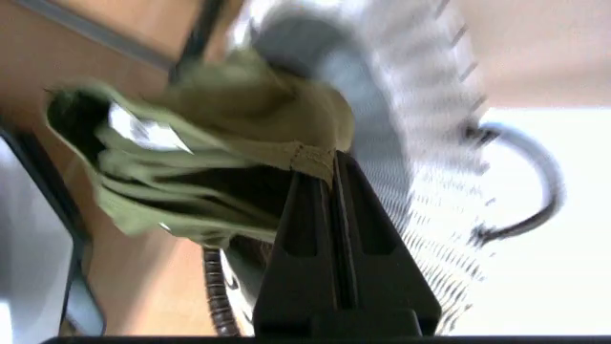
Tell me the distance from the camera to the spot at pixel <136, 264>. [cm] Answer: 62.6 cm
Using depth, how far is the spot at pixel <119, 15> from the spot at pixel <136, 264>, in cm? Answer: 46.3 cm
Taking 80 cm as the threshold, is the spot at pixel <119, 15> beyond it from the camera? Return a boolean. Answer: False
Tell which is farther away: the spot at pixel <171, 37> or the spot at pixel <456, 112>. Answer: The spot at pixel <171, 37>
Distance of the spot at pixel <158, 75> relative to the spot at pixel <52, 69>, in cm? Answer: 16.1 cm
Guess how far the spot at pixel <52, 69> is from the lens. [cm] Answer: 50.2 cm
